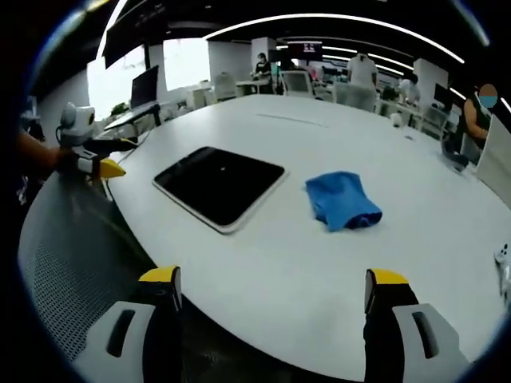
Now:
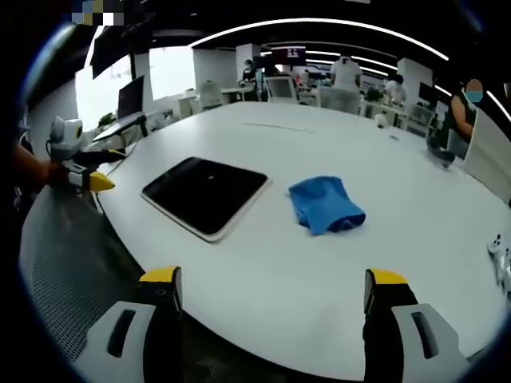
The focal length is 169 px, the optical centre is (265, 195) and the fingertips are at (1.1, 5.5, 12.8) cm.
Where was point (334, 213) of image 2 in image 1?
[351, 209]
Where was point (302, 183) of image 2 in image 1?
[320, 178]
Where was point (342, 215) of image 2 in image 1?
[359, 212]
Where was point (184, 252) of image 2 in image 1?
[195, 243]
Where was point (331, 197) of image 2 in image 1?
[349, 193]
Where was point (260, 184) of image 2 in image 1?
[277, 177]
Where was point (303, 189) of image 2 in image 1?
[320, 183]
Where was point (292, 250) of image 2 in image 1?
[307, 245]
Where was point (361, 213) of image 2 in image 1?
[378, 211]
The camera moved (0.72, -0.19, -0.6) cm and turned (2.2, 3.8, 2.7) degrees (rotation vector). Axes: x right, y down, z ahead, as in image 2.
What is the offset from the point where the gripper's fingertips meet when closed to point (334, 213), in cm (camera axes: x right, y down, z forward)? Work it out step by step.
In image 1: (351, 209)
Lens distortion: small
Corrected for the turn = (351, 209) rotated by (-2.2, -3.8, -2.7) degrees = (338, 211)
Disparity in x = 338 - 334 = 4 px, too small to triangulate
Depth by eye ≈ 20.5 cm
Right of the camera ≈ 8.8 cm
Down from the camera ≈ 2.3 cm
From the fingertips = (right, down, depth) - fingertips = (8.8, 2.3, 20.5) - (1.1, 5.5, 12.8) = (7.7, -3.2, 7.7) cm
Would closing now pinch that exact spot? no
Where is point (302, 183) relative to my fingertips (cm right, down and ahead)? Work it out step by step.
In image 1: (320, 178)
Lens distortion: small
Corrected for the turn = (320, 178) rotated by (-2.2, -3.8, -2.7) degrees = (307, 183)
Disparity in x = 307 - 302 = 5 px, too small to triangulate
Depth by eye ≈ 25.9 cm
Right of the camera = (x - centre x) × depth / focal length = (302 - 265) × 25.9 / 169 = 5.7 cm
Down from the camera = (y - centre y) × depth / focal length = (183 - 195) × 25.9 / 169 = -1.8 cm
From the fingertips = (right, down, depth) - fingertips = (5.7, -1.8, 25.9) - (1.1, 5.5, 12.8) = (4.6, -7.3, 13.1) cm
Would closing now pinch that exact spot? no
